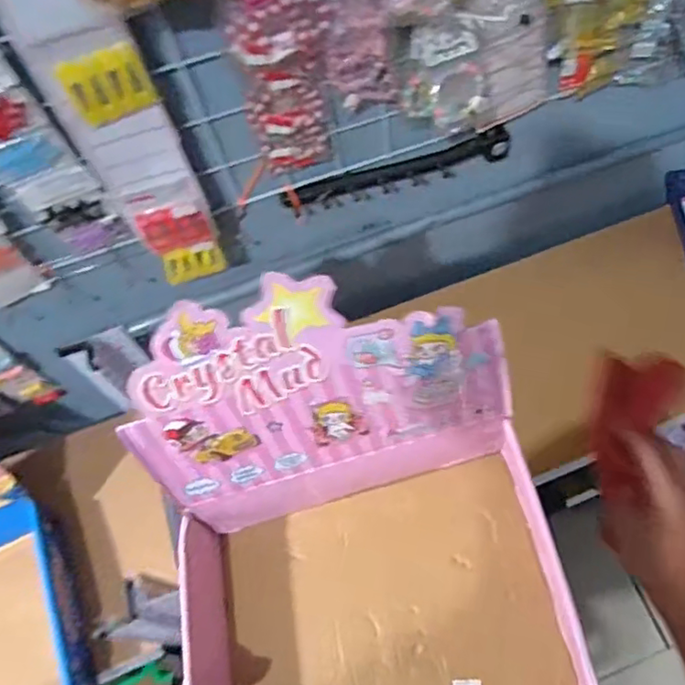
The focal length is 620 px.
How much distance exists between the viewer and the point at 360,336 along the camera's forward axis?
0.43 meters

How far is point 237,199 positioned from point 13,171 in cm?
19.1

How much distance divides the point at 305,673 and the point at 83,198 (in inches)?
17.49

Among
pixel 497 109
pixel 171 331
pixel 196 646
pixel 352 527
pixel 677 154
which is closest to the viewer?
pixel 171 331

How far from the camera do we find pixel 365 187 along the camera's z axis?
67.6 cm

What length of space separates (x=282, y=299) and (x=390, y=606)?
26.8cm

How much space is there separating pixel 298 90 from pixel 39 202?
0.809 feet

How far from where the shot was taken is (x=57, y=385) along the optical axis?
0.80 metres

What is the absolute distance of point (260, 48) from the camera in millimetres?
464

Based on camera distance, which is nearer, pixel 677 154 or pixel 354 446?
pixel 354 446

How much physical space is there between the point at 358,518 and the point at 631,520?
0.24m

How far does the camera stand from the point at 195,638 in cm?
47.1

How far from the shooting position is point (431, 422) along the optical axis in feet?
1.59

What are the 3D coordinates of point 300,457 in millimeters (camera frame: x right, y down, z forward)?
(-29, 90, 488)

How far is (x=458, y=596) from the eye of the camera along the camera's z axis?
0.49 metres

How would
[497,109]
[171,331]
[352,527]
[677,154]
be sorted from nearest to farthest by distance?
1. [171,331]
2. [352,527]
3. [497,109]
4. [677,154]

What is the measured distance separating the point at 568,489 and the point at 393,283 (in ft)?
1.28

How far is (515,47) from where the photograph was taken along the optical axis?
57.8 cm

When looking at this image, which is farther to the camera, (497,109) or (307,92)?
(497,109)

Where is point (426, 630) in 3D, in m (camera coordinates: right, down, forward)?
(0.069, 0.227, 0.479)

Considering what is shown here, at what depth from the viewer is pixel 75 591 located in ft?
2.31

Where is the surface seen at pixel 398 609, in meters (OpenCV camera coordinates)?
(0.048, 0.215, 0.491)

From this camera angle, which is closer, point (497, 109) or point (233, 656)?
point (233, 656)
